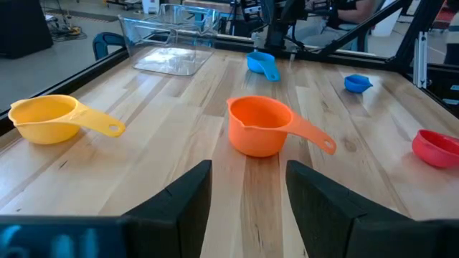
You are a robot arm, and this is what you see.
1. Scanning the photo from its right edge to its left, does the centre come before or after the handle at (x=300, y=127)?
after
2. What sign is the handle's horizontal offset from centre if rightward counts as positive, positive or negative?
positive
